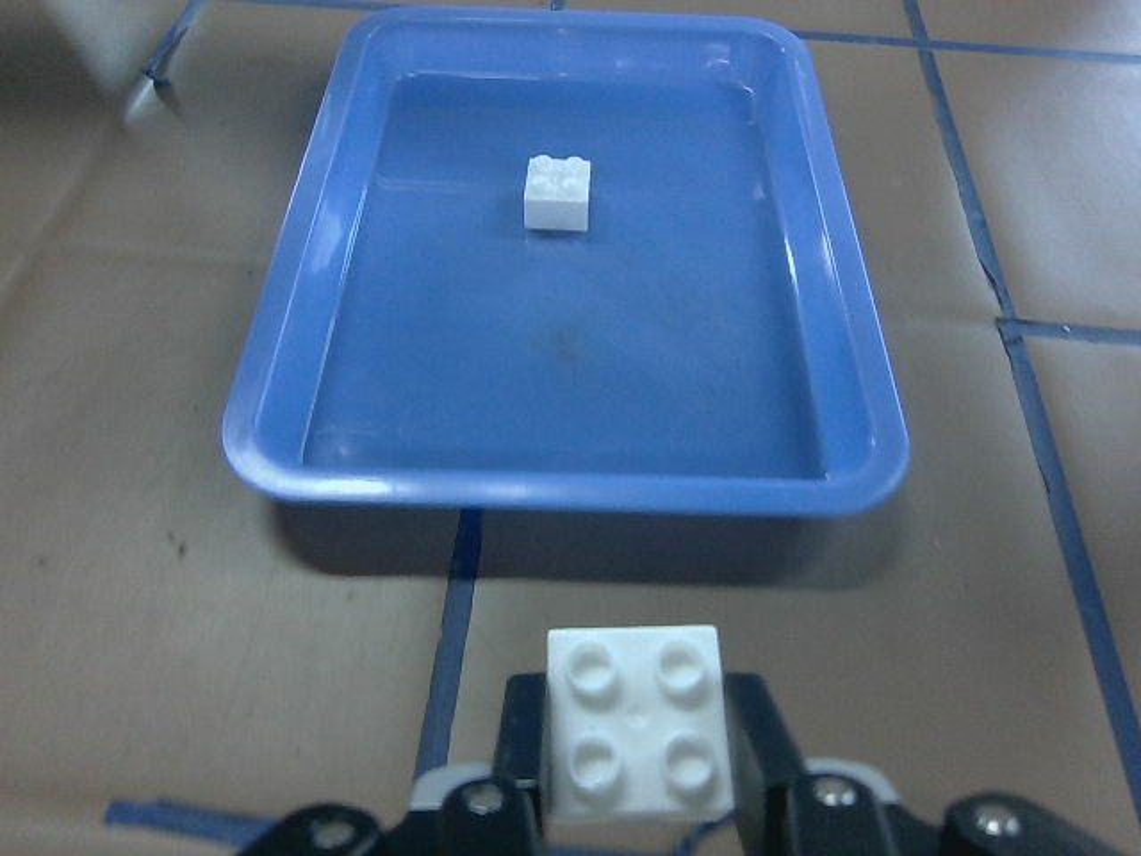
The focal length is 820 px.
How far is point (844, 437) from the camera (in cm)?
33.4
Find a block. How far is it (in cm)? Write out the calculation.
Position in the image: (635, 703)
Edges: (637, 629), (641, 820)
Span in the image = sqrt((641 - 637)^2 + (820 - 629)^2) = 191 px
Actual span: about 3.2 cm
Depth = focal length * actual span / span in the image = 820 * 3.2 / 191 = 13.7 cm
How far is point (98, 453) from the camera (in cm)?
34.2
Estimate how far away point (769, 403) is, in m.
0.360
